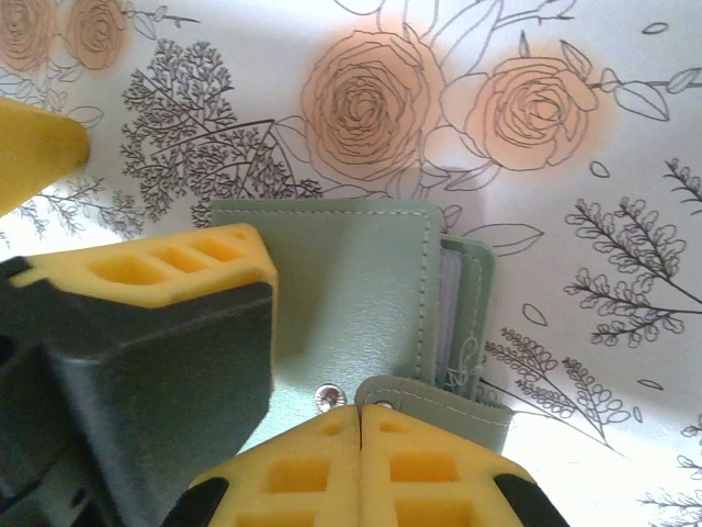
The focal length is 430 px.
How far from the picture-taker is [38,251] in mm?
176

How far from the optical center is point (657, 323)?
96 millimetres

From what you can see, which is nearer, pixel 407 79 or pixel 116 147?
pixel 407 79

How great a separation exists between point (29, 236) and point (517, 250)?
19.1cm

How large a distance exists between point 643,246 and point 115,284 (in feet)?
0.346

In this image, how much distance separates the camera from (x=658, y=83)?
0.295 ft

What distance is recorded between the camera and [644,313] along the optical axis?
0.097 meters

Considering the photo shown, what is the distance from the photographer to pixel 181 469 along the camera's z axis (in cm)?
7.8

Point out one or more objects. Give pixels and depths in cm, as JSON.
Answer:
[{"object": "card holder", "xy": [351, 286], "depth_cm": 10.6}]

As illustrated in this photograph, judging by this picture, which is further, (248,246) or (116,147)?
(116,147)

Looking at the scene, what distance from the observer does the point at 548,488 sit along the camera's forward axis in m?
0.110

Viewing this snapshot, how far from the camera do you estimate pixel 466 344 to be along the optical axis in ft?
0.350

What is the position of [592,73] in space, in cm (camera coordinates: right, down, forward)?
(5.3, -4.2, 9.4)

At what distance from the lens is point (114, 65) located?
147 mm

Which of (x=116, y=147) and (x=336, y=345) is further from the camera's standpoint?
(x=116, y=147)

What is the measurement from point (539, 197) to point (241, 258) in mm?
70

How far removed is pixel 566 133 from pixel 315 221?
2.47 inches

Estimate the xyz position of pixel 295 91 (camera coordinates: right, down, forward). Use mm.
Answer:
(-17, -49, 122)
